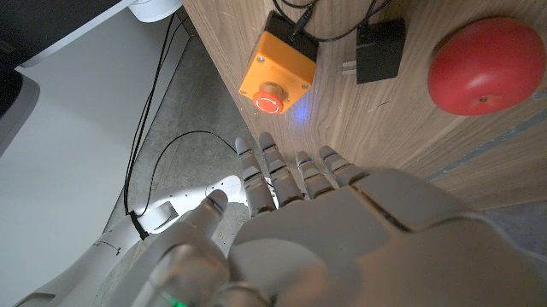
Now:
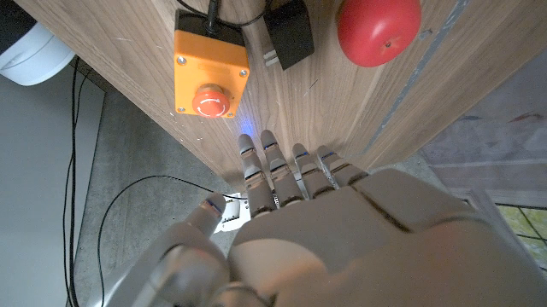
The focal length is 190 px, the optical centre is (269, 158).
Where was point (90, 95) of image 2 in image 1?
[179, 38]
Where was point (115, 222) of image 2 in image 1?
[167, 151]
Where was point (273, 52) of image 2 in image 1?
[353, 63]
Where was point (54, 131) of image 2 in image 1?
[145, 59]
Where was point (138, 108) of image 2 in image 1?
[211, 61]
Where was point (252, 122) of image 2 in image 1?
[307, 116]
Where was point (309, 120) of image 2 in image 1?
[364, 136]
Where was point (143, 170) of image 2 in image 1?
[199, 117]
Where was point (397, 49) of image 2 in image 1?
[491, 108]
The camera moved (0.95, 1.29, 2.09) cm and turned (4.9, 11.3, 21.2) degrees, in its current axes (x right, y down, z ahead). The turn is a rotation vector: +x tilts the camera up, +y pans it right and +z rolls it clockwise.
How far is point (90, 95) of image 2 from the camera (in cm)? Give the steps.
In image 1: (179, 38)
Lens distortion: small, but non-square pixels can throw off triangulation
Depth ≈ 111.5 cm
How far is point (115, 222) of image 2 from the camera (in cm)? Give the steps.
In image 1: (167, 151)
Lens distortion: small, but non-square pixels can throw off triangulation
Depth ≈ 92.0 cm
